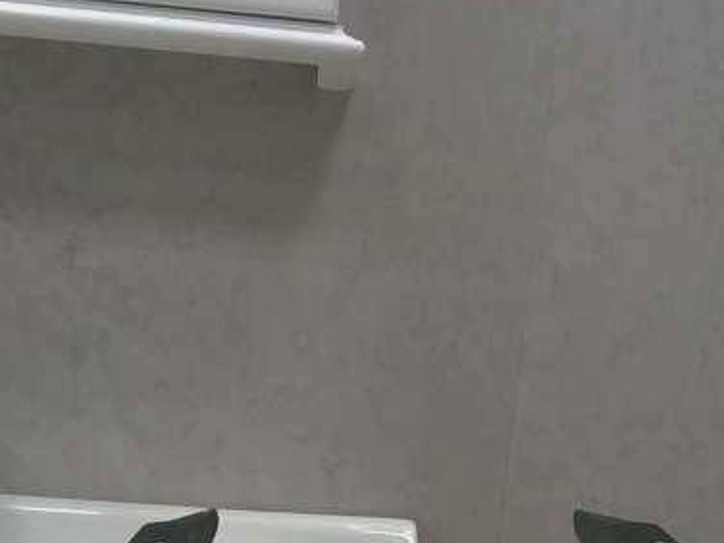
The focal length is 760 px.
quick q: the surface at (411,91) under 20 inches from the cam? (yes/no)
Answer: no
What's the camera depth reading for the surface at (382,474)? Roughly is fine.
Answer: 25 inches
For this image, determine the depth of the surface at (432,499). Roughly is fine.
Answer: 26 inches
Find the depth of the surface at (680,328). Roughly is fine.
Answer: 26 inches
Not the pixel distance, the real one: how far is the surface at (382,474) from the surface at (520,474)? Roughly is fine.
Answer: 5 inches
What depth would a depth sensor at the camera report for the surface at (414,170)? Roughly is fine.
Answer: 25 inches
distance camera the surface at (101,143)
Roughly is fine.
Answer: 24 inches
